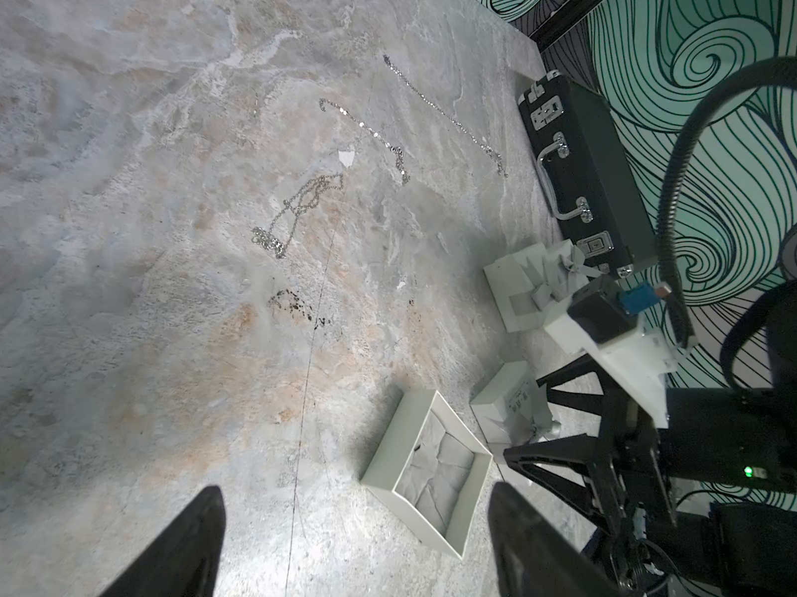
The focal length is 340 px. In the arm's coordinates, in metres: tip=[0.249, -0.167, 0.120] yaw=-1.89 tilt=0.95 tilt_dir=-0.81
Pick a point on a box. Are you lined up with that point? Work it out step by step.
Box: pixel (420, 401)
Going straight down, the gripper lands at: (243, 463)
Offset right in the image ≈ 0.120 m
Offset up in the image ≈ 0.033 m
Image right, in the arm's axes = (cos(yaw), sin(yaw)) = (cos(-1.89), sin(-1.89)) = (-0.314, -0.949)
Image up, in the arm's axes = (-sin(yaw), cos(yaw)) = (0.949, -0.314)
Move = offset right × image right + offset up × image up = 0.120 × (-0.314, -0.949) + 0.033 × (0.949, -0.314) = (-0.006, -0.124) m
New position = tip + move = (0.249, -0.167) + (-0.006, -0.124) = (0.243, -0.291) m
Length of the move = √((-0.006)² + (-0.124)²) = 0.124 m
Lined up (within 0.02 m)? 0.124 ≥ 0.02, so no
